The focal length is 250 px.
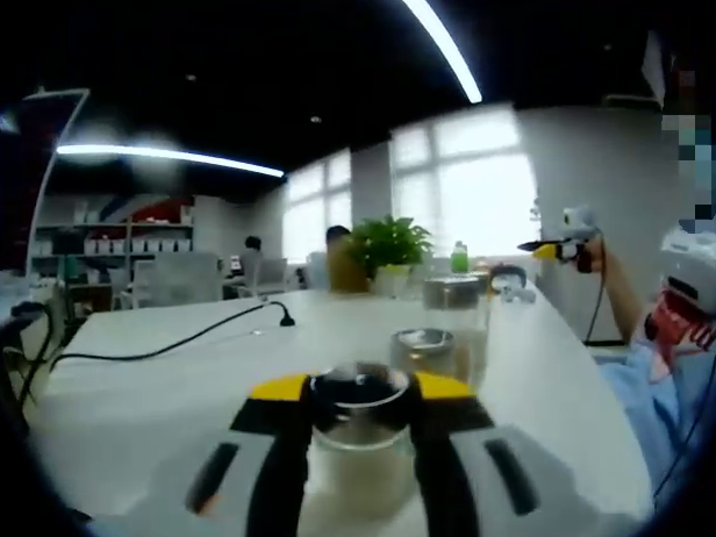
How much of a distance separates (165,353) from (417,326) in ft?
1.662

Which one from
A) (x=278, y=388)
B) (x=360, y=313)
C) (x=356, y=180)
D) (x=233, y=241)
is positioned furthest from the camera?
(x=233, y=241)

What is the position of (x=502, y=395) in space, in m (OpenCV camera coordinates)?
(0.148, 0.131, 0.191)

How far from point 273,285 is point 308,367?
2416 mm

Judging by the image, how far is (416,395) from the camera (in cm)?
9.2

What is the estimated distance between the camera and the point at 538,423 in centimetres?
13.0

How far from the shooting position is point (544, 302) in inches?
23.88

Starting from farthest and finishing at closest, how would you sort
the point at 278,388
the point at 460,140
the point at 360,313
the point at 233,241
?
1. the point at 233,241
2. the point at 460,140
3. the point at 360,313
4. the point at 278,388

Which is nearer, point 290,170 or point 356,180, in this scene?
point 356,180

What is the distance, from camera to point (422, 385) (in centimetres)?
9.6

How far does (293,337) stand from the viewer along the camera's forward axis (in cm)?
45.2

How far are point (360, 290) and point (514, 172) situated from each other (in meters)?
2.136

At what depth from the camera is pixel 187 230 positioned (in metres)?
4.024

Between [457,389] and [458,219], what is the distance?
2664 mm

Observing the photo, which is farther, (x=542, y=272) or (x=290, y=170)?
(x=290, y=170)

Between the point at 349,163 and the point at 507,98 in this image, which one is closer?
the point at 507,98

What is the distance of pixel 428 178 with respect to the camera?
265.9 centimetres

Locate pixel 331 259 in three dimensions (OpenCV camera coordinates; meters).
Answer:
(-0.132, -0.044, 1.223)

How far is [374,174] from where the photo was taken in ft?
10.243

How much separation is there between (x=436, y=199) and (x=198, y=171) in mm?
4299

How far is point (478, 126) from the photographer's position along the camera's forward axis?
2.197 metres

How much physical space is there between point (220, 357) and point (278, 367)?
110 millimetres

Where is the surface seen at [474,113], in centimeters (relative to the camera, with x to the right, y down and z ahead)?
(136.9, -183.6, 219.0)
